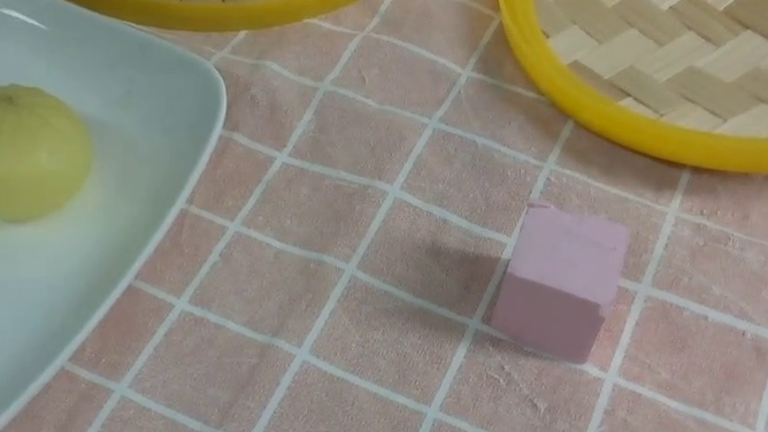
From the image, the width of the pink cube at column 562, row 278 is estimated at 34 millimetres.
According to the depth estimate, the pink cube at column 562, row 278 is 333 millimetres from the camera.
